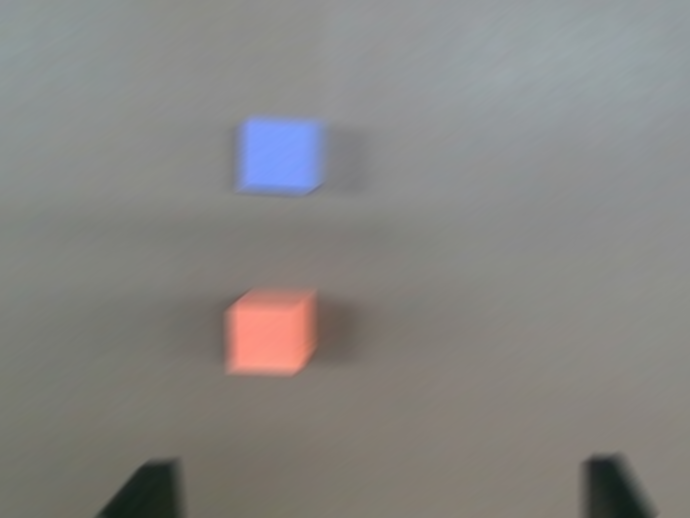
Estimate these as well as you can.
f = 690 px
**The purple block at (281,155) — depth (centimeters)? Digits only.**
60.5

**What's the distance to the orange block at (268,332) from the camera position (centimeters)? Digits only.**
64.0

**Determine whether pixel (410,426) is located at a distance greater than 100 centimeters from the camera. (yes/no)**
no

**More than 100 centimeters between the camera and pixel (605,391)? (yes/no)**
no

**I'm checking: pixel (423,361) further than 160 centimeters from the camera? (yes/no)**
no

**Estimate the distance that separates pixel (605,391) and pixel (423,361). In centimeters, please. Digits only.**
18.5

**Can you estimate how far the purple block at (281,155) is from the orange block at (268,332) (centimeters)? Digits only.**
16.1

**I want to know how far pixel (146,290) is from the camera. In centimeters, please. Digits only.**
71.2

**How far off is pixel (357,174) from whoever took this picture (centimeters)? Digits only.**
65.7

